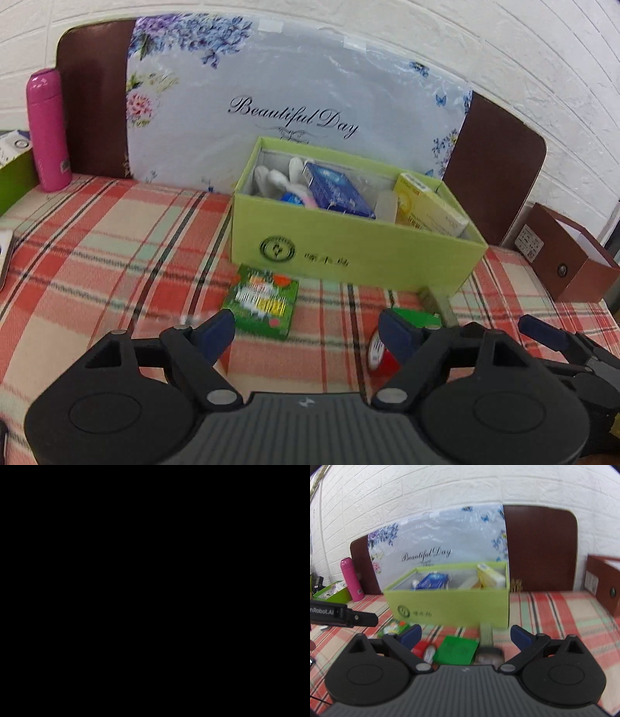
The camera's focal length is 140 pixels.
In this image, the depth of the plain green box at (456,650) is roughly 21.6 centimetres.
The brown headboard at (541,548) appears at a camera distance of 33.4 centimetres.
The straight-line distance between the plain green box at (456,650) and the surface at (562,679) is 19.3 centimetres.
The estimated depth of the surface at (434,565) from the camera is 42.3 centimetres.
The distance from the camera to the surface at (396,616) comes out to 33.0 centimetres.
A string stretched from the surface at (457,641) to the brown headboard at (541,548) would measure 30.9 centimetres.
The straight-line distance between the surface at (396,616) and the surface at (489,486) is 42.5 centimetres.
The estimated distance from the surface at (434,565) to the surface at (474,554) is 12.5 centimetres.
